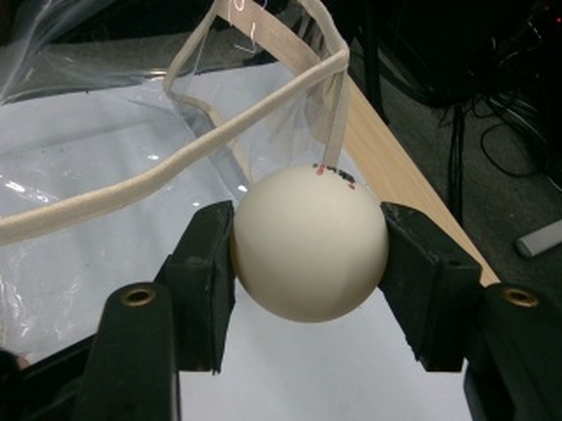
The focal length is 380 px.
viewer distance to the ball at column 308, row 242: 8 cm.
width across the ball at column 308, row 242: 4 cm.
